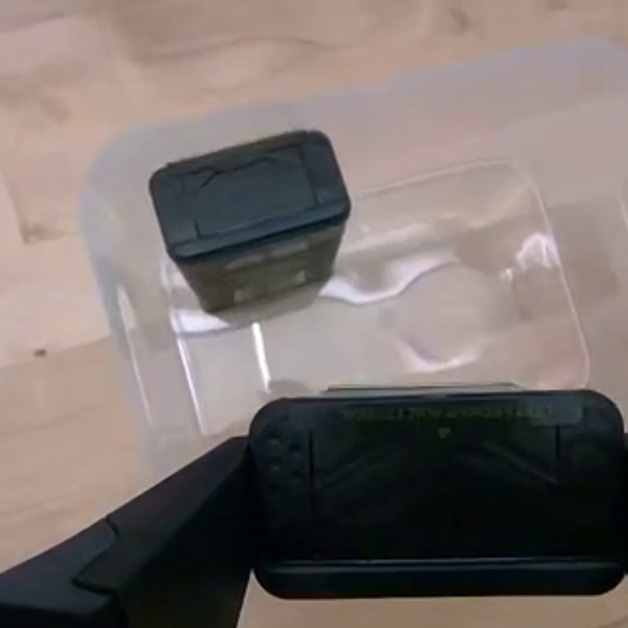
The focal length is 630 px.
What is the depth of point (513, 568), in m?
0.090
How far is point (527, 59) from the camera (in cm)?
30.3
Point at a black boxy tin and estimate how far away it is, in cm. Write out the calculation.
Pixel: (252, 201)
Edge pixels: (167, 245), (345, 194)
Apparent size = sqrt((345 - 167)**2 + (245 - 194)**2) = 185 px
Physical size ~ 5.6 cm
Distance = focal length * physical size / apparent size = 630 * 5.6 / 185 = 19.1 cm
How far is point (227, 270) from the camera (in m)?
0.204
